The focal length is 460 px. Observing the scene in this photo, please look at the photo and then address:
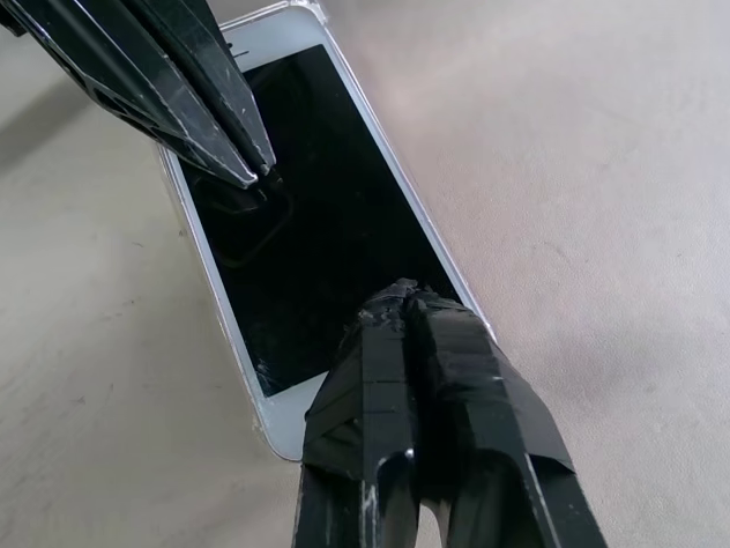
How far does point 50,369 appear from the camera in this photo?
108 millimetres

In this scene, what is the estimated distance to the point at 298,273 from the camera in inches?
4.24

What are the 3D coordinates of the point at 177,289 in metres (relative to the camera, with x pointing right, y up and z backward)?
(-0.047, -0.004, -0.112)

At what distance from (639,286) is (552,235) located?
0.079ft

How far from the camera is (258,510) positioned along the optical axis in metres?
0.099

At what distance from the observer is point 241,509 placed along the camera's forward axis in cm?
9.9

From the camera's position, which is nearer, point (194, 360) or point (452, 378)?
point (452, 378)

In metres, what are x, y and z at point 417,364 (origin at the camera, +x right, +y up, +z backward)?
(0.008, -0.014, -0.071)

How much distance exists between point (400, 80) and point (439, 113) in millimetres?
15

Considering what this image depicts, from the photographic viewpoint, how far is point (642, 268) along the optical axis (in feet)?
0.375

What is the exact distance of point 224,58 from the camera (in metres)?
0.095

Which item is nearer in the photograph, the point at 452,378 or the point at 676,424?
the point at 452,378

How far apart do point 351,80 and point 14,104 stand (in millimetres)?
96

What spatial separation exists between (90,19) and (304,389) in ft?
0.279

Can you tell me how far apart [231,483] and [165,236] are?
0.203 feet

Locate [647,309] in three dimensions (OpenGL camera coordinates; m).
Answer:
(0.069, -0.009, -0.111)

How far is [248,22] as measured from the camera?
0.130 m

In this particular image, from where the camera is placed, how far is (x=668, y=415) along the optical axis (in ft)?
0.342

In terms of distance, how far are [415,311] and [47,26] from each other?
0.086m

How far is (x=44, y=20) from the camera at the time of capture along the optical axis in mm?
83
